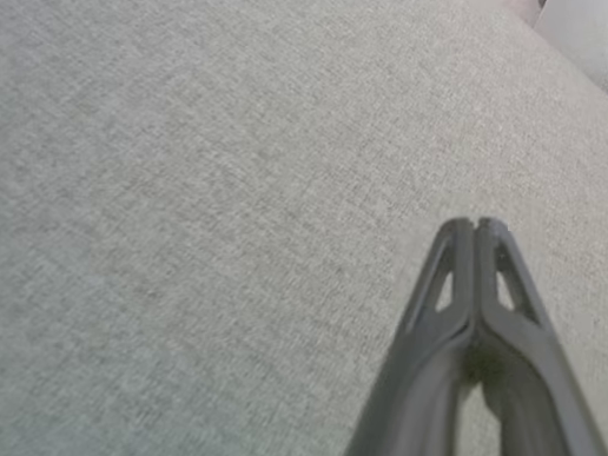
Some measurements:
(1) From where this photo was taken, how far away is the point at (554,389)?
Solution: I'd say 6.5 cm.
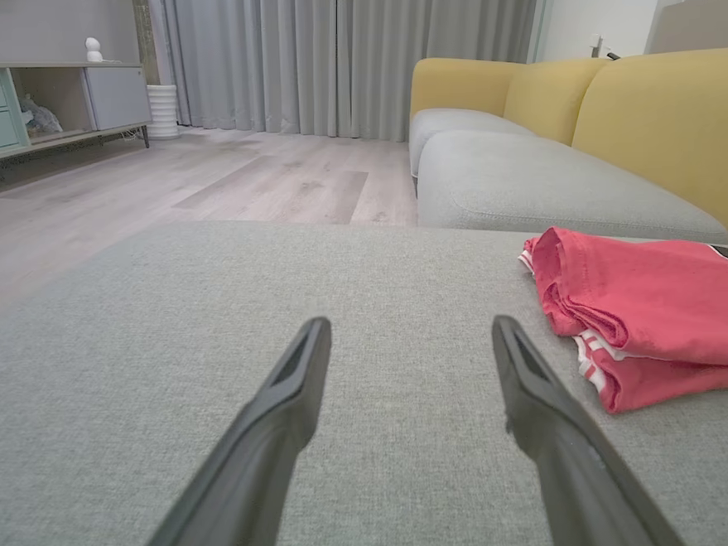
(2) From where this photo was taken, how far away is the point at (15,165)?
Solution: I'd say 228.6 cm.
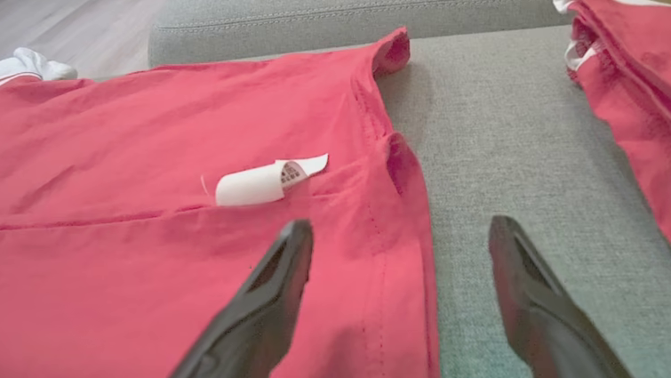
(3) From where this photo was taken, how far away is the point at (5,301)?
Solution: I'd say 17.2 cm.
